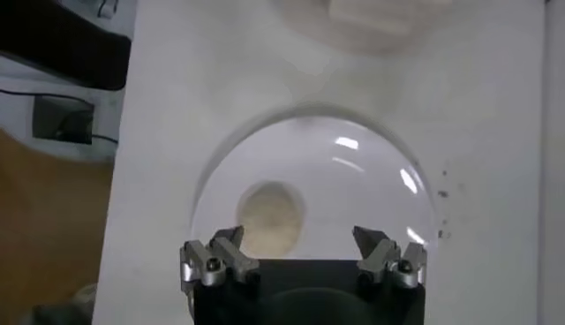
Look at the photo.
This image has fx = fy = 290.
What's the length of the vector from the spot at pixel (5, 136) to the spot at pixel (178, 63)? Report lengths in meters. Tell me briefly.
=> Best guess: 1.022 m.
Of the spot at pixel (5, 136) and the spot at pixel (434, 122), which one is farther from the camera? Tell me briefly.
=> The spot at pixel (5, 136).
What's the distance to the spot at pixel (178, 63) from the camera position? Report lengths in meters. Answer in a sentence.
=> The depth is 0.384 m.
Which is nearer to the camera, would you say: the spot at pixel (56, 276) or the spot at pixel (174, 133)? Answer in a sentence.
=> The nearer one is the spot at pixel (174, 133).
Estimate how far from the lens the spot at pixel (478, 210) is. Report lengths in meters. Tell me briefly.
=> Roughly 0.408 m.
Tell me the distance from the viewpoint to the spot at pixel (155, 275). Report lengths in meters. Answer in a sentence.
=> I'd estimate 0.362 m.
